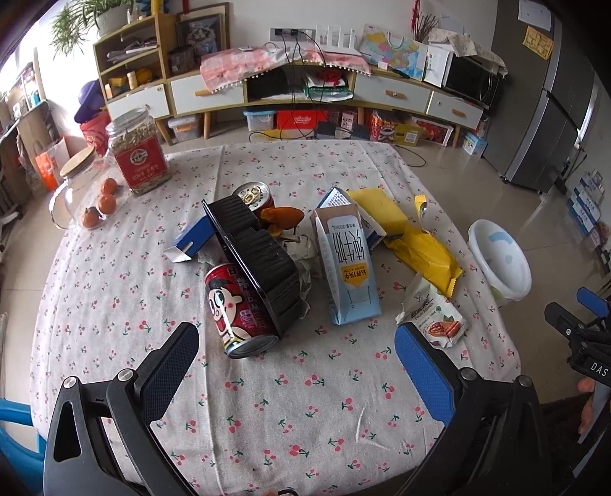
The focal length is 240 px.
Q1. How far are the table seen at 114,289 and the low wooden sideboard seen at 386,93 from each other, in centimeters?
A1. 137.9 cm

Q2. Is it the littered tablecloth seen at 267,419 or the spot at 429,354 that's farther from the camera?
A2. the littered tablecloth seen at 267,419

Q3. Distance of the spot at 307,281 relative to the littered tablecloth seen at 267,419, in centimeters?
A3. 14.7 cm

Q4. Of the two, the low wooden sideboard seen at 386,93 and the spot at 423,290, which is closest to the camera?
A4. the spot at 423,290

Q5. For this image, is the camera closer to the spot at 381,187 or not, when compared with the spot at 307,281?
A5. no

